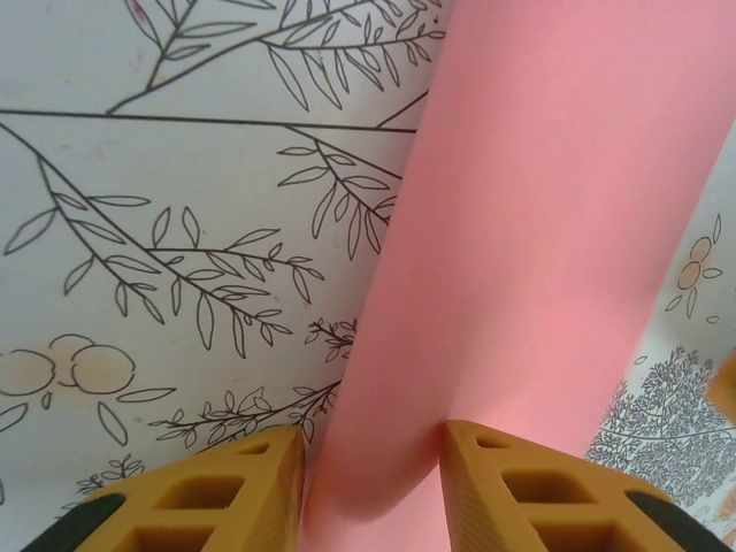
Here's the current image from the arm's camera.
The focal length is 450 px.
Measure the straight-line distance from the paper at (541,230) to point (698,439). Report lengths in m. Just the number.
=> 0.146
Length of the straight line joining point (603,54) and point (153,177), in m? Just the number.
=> 0.085
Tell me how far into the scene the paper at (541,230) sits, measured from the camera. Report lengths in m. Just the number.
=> 0.094
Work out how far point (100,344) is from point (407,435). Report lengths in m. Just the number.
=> 0.060
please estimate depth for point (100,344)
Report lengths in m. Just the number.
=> 0.071
